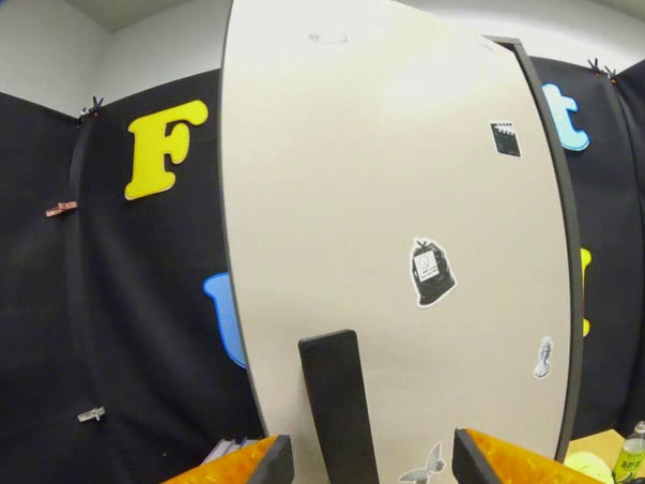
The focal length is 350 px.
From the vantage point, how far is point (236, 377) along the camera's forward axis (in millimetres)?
805

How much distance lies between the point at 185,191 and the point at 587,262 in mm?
1105

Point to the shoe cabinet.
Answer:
(383, 212)

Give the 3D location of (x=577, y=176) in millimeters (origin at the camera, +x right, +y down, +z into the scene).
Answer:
(697, -245, 783)

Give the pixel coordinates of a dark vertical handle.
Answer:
(340, 422)

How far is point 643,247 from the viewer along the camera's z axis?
73.0 cm

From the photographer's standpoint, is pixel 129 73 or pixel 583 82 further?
pixel 129 73

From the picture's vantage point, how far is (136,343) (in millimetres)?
821

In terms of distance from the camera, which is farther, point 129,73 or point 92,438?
point 129,73

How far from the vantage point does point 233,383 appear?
2.636ft

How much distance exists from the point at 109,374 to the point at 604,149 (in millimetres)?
1645

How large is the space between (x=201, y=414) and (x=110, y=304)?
428 mm

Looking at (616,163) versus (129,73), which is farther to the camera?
(129,73)

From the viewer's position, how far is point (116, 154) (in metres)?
0.893

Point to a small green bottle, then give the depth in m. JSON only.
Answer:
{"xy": [630, 452], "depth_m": 0.334}

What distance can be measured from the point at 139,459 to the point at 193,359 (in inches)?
18.57

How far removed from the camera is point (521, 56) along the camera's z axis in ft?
1.135

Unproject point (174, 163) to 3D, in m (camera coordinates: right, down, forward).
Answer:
(-0.402, -0.254, 0.877)

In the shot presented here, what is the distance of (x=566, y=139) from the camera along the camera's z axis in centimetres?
79.0

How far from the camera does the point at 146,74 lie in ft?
3.110
